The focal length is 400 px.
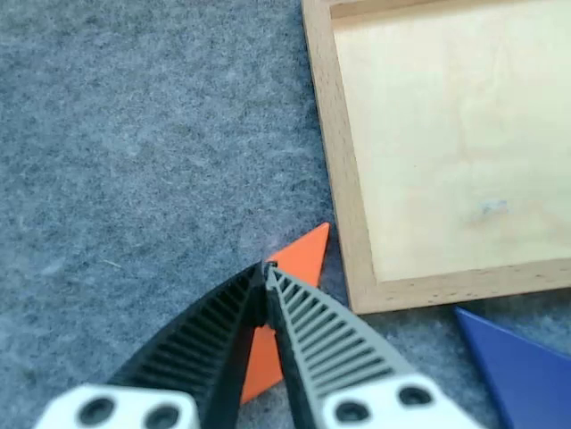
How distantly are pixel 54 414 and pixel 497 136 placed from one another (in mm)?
151

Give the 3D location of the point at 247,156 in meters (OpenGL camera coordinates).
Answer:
(-0.014, 0.022, -0.150)

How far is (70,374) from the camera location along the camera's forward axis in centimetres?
13.9

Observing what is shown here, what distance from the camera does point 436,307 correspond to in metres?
0.137

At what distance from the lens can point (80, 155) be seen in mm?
154

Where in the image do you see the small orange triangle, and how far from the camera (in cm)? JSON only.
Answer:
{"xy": [300, 253], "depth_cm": 13.4}

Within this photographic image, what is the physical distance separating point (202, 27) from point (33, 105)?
0.074m

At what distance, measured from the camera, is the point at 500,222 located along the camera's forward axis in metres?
0.139

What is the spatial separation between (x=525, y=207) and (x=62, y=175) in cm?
16.8

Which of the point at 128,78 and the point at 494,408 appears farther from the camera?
the point at 128,78

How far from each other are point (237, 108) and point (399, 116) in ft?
0.198

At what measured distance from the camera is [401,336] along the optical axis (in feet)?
0.446

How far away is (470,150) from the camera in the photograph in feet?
0.473

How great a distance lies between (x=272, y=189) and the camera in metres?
0.147

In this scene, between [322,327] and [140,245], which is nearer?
[322,327]

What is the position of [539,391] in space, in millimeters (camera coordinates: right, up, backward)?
(78, -54, -123)

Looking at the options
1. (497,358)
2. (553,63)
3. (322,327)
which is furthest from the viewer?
(553,63)

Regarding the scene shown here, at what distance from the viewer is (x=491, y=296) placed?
133mm
